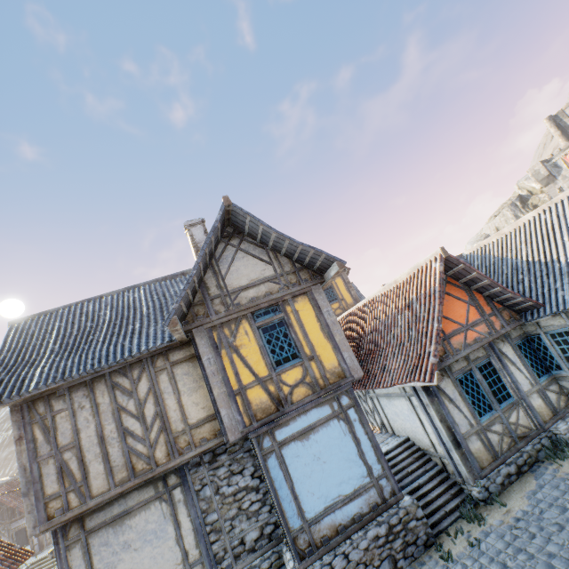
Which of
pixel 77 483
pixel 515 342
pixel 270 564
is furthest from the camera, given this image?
pixel 515 342

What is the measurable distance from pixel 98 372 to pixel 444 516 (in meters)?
9.78

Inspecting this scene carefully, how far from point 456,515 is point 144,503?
26.1ft

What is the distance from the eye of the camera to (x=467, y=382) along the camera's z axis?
8.51 m

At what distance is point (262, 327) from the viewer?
815 centimetres

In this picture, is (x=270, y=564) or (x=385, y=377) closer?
(x=270, y=564)

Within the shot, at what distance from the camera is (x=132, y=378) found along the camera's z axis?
25.5ft

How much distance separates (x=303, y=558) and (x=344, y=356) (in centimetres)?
468

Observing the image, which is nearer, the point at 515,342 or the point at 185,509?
the point at 185,509

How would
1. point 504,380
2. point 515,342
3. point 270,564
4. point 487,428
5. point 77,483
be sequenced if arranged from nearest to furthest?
point 77,483 < point 270,564 < point 487,428 < point 504,380 < point 515,342

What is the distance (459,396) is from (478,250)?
22.6 feet

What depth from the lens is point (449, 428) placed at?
7.90m

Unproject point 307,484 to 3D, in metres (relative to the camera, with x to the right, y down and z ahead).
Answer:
(0.55, 4.85, 6.89)

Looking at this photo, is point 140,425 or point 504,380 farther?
point 504,380

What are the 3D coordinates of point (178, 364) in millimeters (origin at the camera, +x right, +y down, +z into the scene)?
(-3049, 2309, 8164)

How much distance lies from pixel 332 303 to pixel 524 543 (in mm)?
16454

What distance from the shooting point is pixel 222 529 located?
746 cm

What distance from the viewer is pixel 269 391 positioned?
7.53m

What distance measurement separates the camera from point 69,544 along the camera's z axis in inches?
268

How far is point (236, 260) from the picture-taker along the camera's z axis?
870 cm

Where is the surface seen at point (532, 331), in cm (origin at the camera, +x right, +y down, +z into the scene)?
(813, 153, 934)

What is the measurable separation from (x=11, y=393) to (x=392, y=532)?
31.6ft

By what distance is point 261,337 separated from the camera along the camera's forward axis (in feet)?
26.4
